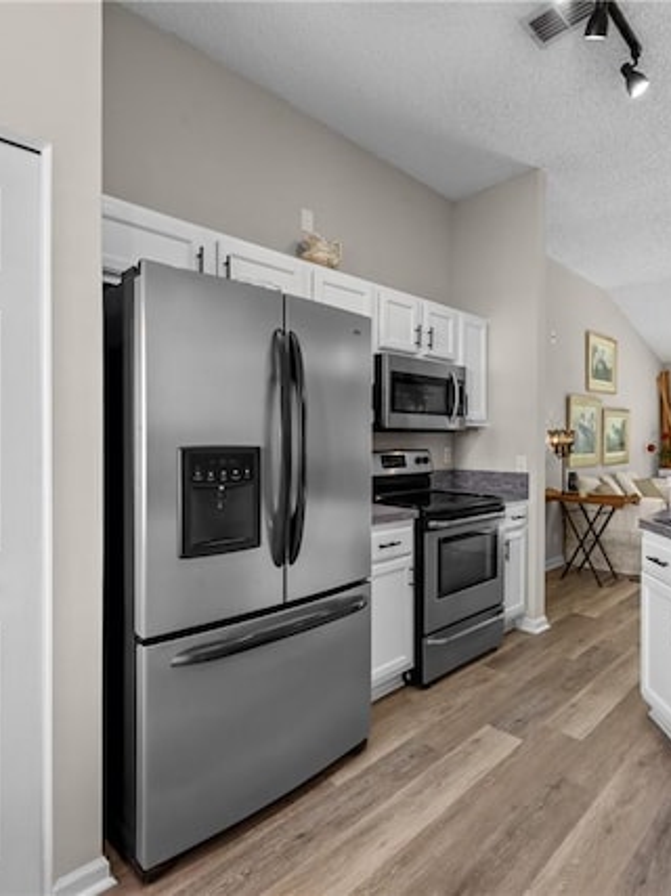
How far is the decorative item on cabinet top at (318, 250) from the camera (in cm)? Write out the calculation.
Edges: (296, 243), (342, 260)
Real size ≈ 25.4 cm
Size in pixels = √((342 − 296)² + (260 − 243)²) = 49 px
Focal length ≈ 540 px
Distance from the camera = focal length × real size ÷ size in pixels = 540 × 25.4 ÷ 49 = 279.9 cm
